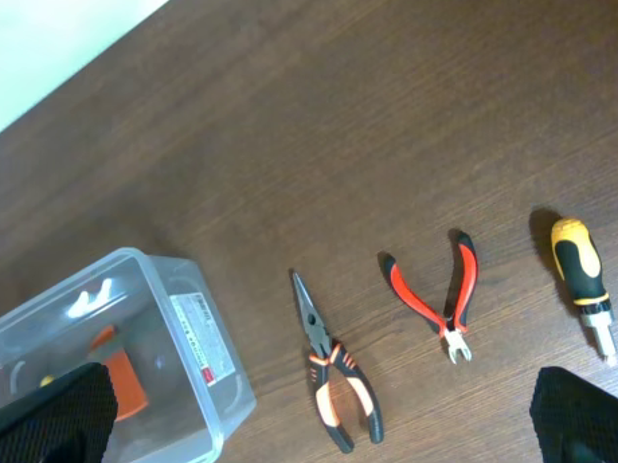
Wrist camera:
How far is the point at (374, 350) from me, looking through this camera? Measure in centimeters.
The camera is 39.4 centimeters from the point at (374, 350).
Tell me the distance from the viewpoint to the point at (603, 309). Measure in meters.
I'd say 0.325 meters.
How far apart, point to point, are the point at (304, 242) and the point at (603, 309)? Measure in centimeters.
Approximately 25.3 centimeters.
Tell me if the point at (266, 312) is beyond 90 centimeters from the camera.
No
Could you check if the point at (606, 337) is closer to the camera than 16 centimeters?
No
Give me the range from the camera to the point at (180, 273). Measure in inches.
15.7 inches from the camera.
